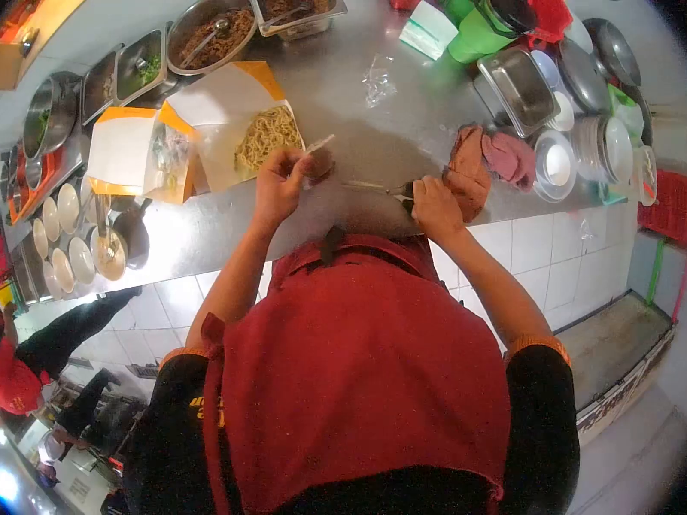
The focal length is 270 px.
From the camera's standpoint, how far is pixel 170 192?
1.647ft

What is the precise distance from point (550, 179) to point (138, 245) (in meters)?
1.030

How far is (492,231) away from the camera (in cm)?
148.8

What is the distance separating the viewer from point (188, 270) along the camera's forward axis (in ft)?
1.920

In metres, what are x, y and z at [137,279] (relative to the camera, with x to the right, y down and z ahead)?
(-0.592, 0.063, 0.592)

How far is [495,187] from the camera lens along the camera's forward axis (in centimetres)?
50.7

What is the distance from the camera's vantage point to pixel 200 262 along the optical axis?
0.570 m

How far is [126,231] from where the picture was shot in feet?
1.762

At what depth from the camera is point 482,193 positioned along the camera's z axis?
0.499 metres

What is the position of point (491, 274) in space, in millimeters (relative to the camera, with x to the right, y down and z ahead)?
(242, 28, 385)

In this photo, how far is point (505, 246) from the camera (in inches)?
58.32

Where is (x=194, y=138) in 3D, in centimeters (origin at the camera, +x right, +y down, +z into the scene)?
(-28.7, -23.2, 41.6)

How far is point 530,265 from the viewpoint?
4.957 feet
